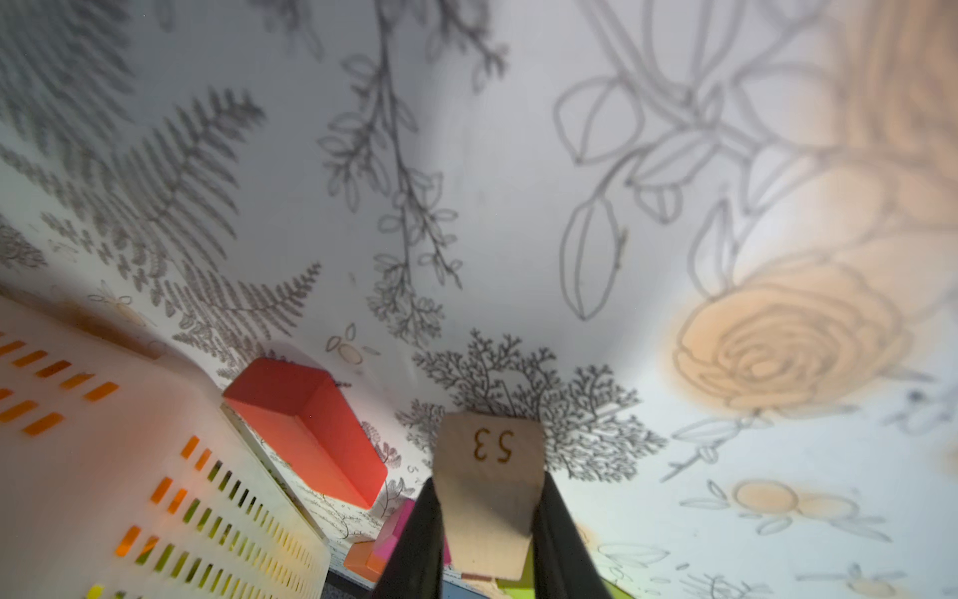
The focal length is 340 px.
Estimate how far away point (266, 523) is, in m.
0.205
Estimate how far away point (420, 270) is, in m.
0.066
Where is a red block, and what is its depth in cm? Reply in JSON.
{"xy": [306, 421], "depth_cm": 9.6}
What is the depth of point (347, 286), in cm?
7.6
